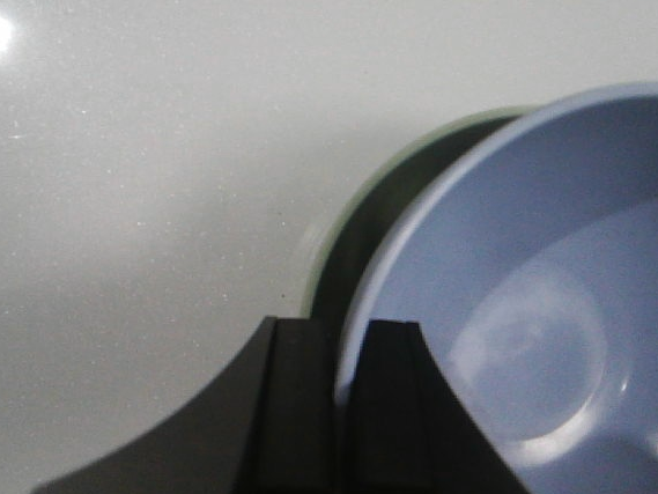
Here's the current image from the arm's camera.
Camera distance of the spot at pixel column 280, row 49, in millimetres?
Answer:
201 mm
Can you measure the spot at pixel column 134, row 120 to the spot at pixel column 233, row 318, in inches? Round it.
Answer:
3 in
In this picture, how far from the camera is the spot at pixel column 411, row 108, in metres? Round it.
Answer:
0.20 m
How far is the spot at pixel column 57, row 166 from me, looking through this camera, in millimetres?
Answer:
192 mm
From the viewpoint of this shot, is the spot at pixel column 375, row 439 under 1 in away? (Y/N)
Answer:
N
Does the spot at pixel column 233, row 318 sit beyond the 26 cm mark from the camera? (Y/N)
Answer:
N
